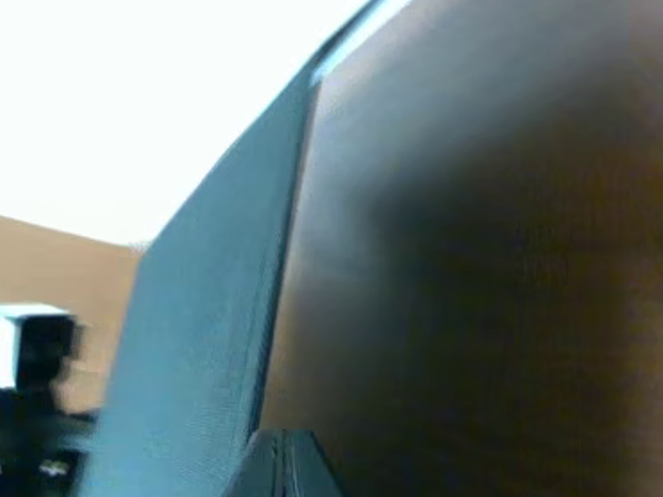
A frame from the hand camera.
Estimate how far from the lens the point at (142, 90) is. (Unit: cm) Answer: 41.9
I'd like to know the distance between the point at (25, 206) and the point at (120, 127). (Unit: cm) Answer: 40.2
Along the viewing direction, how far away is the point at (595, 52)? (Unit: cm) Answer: 16.3
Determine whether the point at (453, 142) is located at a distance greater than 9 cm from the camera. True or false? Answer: true
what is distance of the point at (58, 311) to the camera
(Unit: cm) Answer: 31.5
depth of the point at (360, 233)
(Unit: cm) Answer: 25.2
